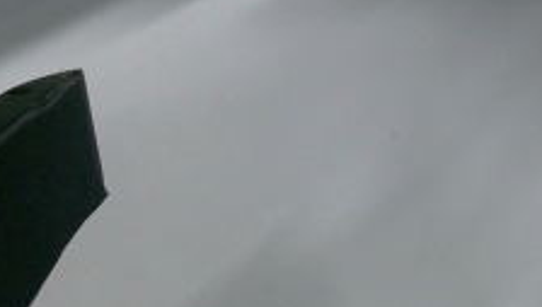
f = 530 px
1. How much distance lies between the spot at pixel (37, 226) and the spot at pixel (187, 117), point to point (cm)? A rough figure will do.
10 cm.
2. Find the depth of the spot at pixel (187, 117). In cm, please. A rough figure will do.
18 cm.
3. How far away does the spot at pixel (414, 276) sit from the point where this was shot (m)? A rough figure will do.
0.15 m.
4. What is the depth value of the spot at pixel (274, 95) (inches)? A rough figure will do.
7 in.
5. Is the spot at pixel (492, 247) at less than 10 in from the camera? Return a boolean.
True
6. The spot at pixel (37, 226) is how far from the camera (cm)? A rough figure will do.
8 cm.
